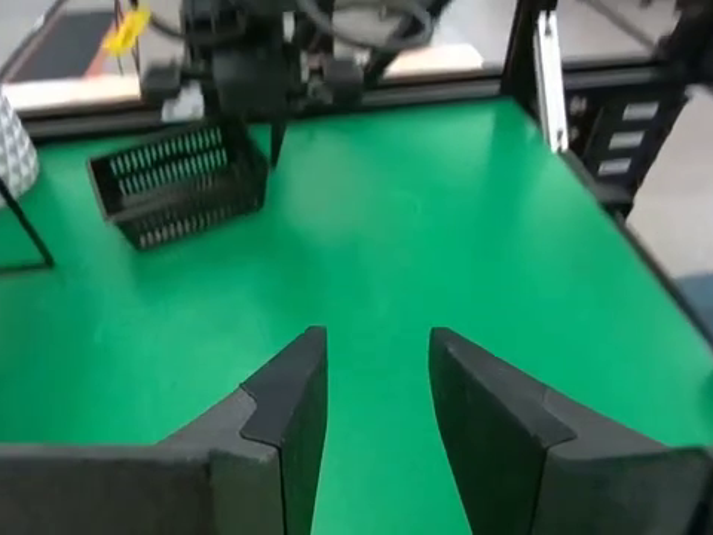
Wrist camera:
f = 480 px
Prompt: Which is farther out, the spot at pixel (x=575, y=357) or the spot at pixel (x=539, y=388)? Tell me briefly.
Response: I'd go with the spot at pixel (x=575, y=357).

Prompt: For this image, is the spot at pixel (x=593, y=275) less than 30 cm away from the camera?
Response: Nope.

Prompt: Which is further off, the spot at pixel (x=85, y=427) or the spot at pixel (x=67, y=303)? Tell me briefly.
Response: The spot at pixel (x=67, y=303), I'd say.

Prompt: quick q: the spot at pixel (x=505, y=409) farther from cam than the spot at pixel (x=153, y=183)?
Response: Nope.

